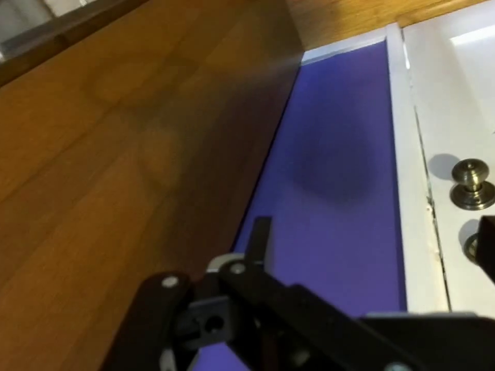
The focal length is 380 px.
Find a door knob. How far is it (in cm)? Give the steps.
Location: (474, 192)
Opposite edges: (474, 158), (474, 209)
Size in the image = 209 - 158 = 51 px
Actual size ~ 7.8 cm
Depth = focal length * actual size / size in the image = 380 * 7.8 / 51 = 58.1 cm
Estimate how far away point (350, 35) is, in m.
1.30
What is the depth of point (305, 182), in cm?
76.5
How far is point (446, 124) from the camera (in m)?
0.77
